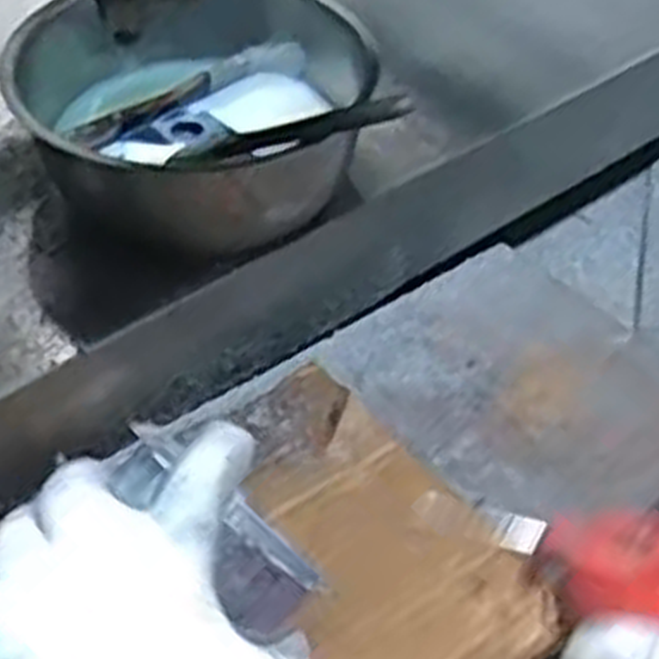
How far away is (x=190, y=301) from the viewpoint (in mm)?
630

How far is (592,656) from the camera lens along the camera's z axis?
1.434ft

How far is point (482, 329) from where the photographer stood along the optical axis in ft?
2.228

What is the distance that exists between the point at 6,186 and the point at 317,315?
0.184m

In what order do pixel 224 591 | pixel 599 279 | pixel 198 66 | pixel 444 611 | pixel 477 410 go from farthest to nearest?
pixel 599 279 → pixel 198 66 → pixel 477 410 → pixel 444 611 → pixel 224 591

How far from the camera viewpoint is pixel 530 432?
630 mm

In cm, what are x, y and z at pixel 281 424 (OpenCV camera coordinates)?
(-2.5, 4.9, 62.8)

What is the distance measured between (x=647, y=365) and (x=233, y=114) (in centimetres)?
29.3

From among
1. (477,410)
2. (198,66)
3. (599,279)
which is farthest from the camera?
(599,279)

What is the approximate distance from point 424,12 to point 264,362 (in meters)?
0.276

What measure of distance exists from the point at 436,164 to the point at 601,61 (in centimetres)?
14.3

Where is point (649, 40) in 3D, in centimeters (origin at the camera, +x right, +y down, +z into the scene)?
(21.3, -19.2, 79.7)

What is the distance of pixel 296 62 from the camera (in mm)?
712

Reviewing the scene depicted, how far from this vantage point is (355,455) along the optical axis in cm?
60.6

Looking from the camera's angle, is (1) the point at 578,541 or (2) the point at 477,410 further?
(2) the point at 477,410

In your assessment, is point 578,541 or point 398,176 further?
point 398,176

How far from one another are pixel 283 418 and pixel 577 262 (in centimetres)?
28.4

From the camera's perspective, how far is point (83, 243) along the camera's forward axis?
2.133 ft

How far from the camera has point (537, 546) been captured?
444mm

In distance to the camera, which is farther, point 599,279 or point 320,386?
point 599,279

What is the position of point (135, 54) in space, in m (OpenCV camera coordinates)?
(-0.110, -0.157, 0.711)

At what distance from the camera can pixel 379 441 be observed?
2.008ft

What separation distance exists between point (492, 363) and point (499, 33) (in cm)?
26.1
